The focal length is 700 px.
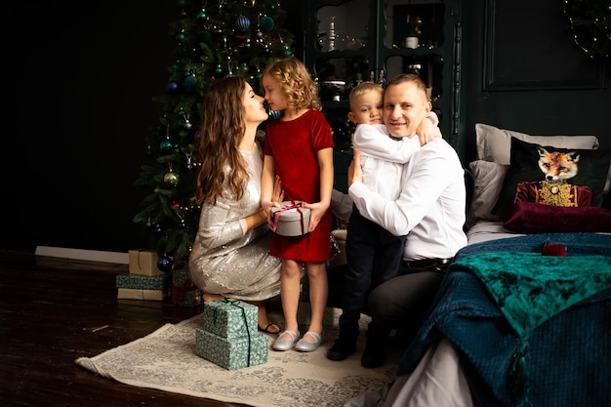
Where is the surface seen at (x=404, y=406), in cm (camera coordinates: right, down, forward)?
(30, 62, 215)

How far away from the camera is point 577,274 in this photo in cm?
217

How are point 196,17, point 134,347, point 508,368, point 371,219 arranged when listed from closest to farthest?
point 508,368, point 371,219, point 134,347, point 196,17

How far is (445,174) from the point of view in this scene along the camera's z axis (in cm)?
269

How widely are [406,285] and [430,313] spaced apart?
407 mm

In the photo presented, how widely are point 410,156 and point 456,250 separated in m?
0.41

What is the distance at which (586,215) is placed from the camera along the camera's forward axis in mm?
3250

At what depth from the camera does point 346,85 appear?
4.57m

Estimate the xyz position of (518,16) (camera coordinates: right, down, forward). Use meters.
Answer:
(1.30, -1.14, 4.29)

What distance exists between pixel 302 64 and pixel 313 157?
0.43 metres

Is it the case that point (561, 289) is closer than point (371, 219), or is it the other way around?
point (561, 289)

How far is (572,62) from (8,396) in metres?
3.47

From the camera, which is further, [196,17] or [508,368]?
[196,17]

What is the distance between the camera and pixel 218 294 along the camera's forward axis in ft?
11.4

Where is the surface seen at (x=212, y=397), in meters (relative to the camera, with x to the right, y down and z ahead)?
(-0.34, 0.71, 2.59)

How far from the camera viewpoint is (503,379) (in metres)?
2.07

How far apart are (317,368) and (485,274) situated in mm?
959

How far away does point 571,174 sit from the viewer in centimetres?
351

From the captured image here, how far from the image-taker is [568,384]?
2090 mm

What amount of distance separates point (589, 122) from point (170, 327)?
8.82 ft

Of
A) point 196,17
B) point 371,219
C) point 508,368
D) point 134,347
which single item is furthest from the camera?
point 196,17

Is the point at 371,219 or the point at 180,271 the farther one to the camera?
the point at 180,271

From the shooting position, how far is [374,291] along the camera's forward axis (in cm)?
268
